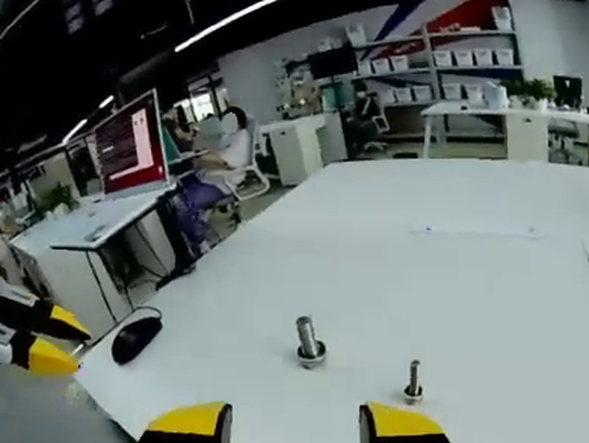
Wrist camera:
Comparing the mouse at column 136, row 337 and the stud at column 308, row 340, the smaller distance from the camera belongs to the stud.
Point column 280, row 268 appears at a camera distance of 0.61 m.
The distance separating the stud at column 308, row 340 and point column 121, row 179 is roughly 0.74 m.
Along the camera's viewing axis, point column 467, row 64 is 4.52 m out.
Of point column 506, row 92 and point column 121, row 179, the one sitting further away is point column 506, row 92.
